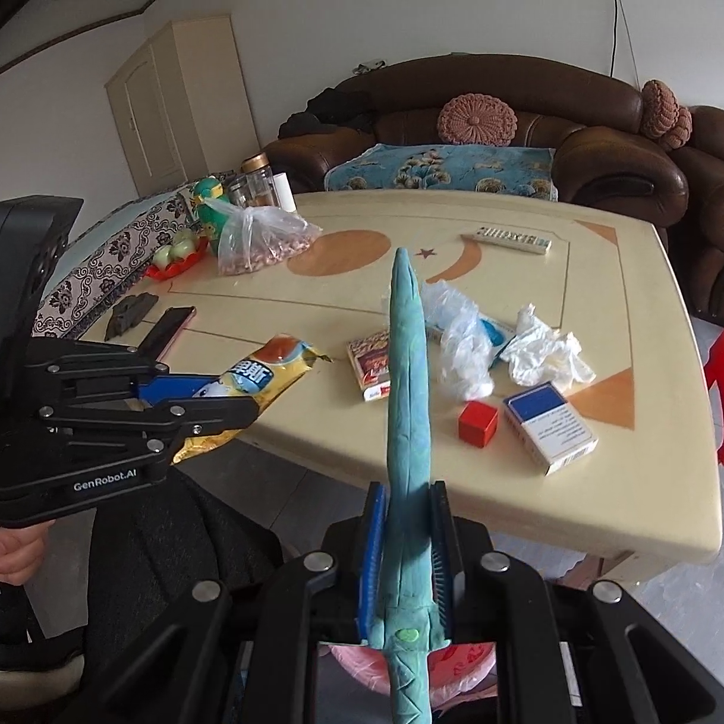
How wide is the red cube where the fingers would close on it?
Answer:
37 millimetres.
Tell me how far it is between the white tissue at (541,352) and the red cube at (478,419).
Answer:
98 millimetres.
